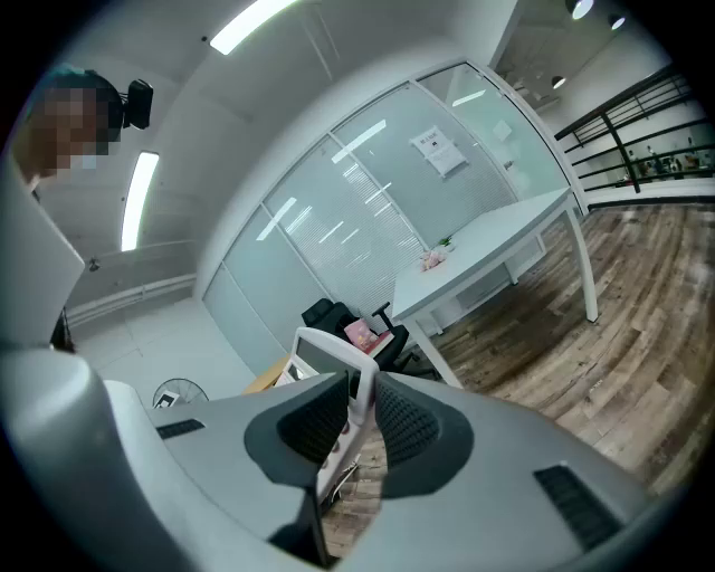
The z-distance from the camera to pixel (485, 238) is 72.0 cm.
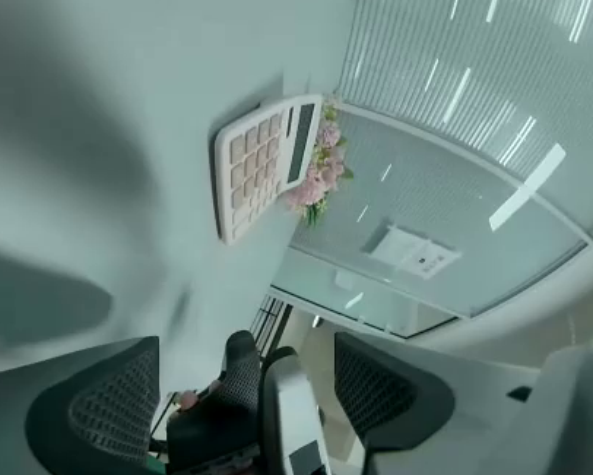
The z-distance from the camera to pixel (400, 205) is 117.8 cm.
